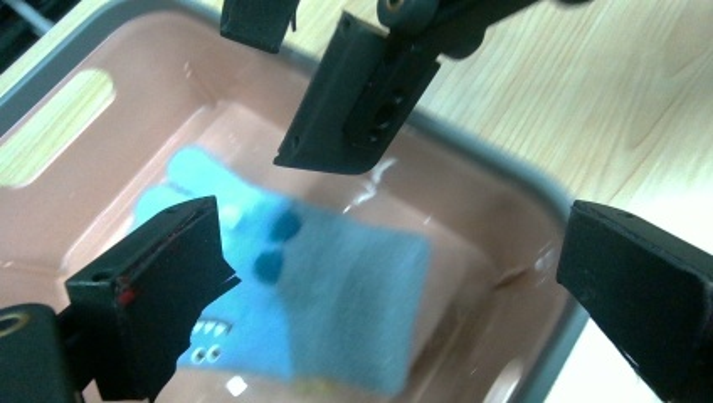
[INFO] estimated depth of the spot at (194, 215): 3.2in
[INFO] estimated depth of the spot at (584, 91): 9.0in
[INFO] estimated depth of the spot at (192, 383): 7.9in
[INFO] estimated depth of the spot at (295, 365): 7.7in
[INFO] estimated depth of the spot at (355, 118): 3.2in
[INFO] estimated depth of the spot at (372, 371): 7.4in
